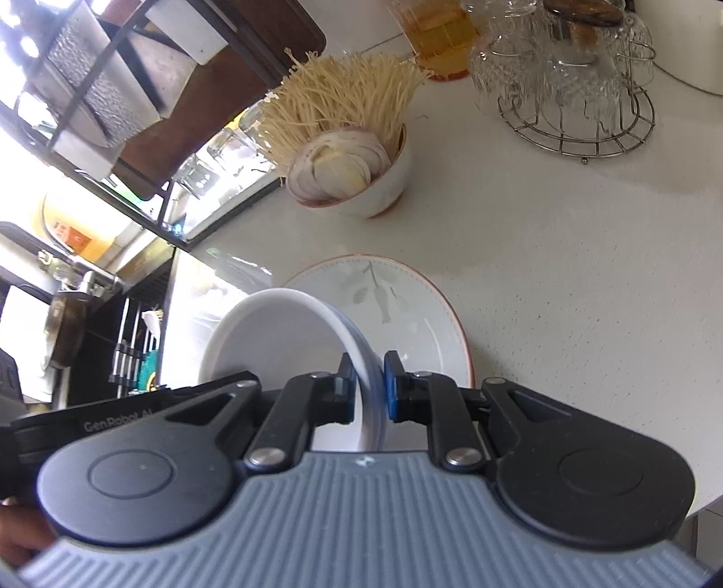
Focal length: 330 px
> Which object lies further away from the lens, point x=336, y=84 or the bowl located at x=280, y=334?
point x=336, y=84
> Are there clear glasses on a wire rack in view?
Yes, clear glasses are on a round wire rack near the top right.
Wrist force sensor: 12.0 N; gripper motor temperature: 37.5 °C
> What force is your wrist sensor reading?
12.0 N
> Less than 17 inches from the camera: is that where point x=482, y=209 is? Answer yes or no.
yes
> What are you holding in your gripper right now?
I am gripping the rim of a white, round dish.
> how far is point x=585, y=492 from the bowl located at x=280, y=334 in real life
about 6.5 inches
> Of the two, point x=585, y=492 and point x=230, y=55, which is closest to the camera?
point x=585, y=492
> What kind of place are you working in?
A kitchen counter beside a sink
